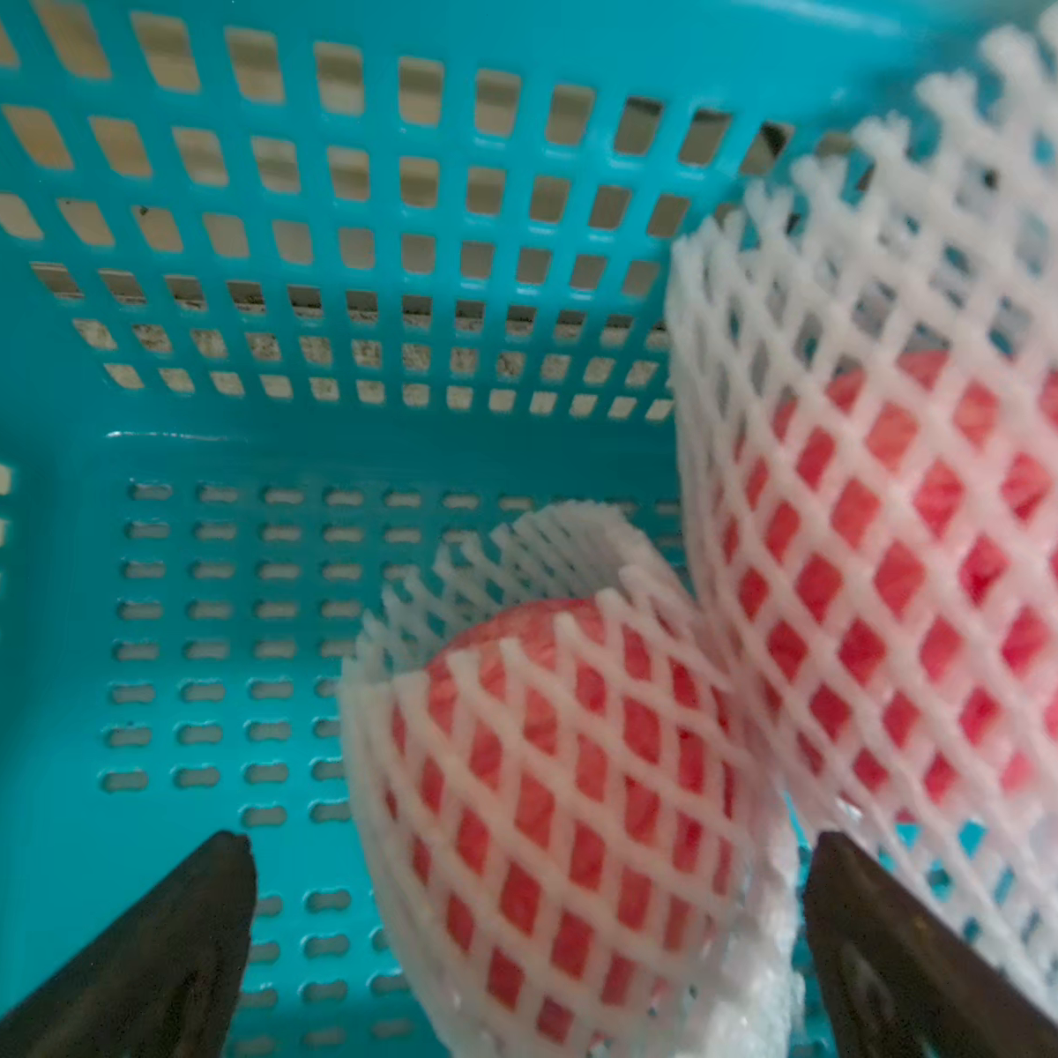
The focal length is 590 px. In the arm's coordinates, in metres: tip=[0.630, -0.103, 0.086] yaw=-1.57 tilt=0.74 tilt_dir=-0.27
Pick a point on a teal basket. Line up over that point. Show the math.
Teal basket: pixel (172, 302)
Going straight down, the gripper lands at: (476, 791)
Error right in the picture ≈ -0.067 m
Error up in the picture ≈ 0.093 m
Picture right, in the arm's axes = (cos(yaw), sin(yaw)) = (cos(-1.57), sin(-1.57)) = (0.001, -1.000)
Picture up, in the arm's axes = (-sin(yaw), cos(yaw)) = (1.000, 0.001)
Move = error right * picture right + error up * picture up = -0.067 * (0.001, -1.000) + 0.093 * (1.000, 0.001) = (0.093, 0.067) m
Goal = tip + move = (0.630, -0.103) + (0.093, 0.067) = (0.723, -0.036) m
Length of the move = sqrt(0.093^2 + 0.067^2) = 0.115 m
Lined up to begin with (within 0.02 m)? 0.115 >= 0.02, so no
